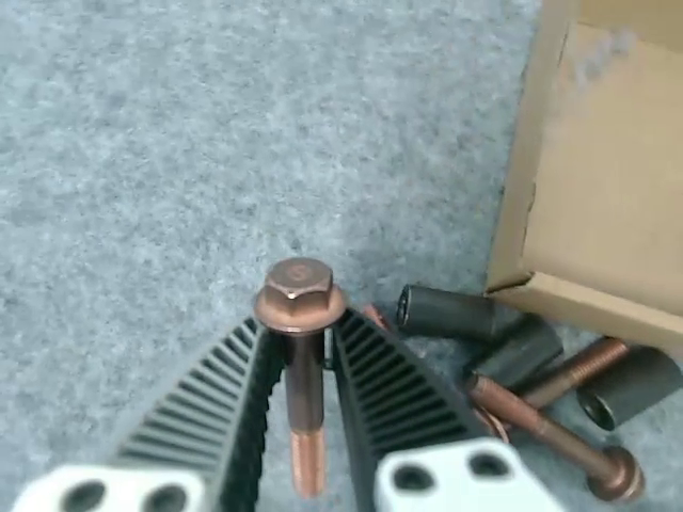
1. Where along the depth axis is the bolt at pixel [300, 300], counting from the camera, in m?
0.107 m
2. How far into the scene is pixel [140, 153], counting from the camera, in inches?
8.1 in
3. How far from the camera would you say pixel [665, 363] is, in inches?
7.1 in
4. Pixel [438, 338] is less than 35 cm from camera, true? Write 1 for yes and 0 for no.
1
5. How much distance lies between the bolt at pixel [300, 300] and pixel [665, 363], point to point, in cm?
15.2 cm
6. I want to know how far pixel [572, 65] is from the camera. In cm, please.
22.5 cm
